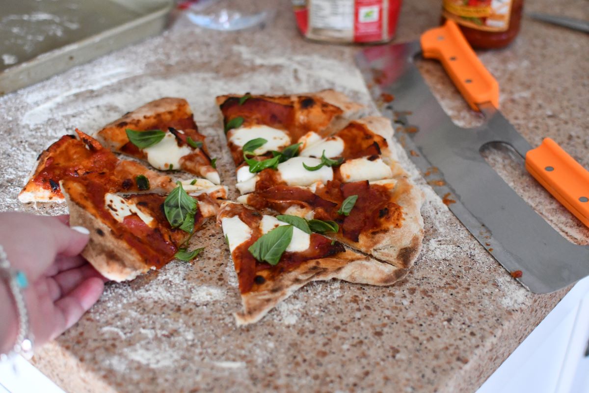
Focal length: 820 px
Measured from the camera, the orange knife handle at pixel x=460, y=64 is 31.2 inches away.
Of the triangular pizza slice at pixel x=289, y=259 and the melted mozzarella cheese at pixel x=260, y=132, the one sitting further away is the melted mozzarella cheese.
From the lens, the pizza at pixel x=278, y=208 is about 24.6 inches away.
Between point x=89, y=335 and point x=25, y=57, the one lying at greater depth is point x=25, y=57.
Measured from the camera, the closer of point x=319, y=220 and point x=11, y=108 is point x=319, y=220.
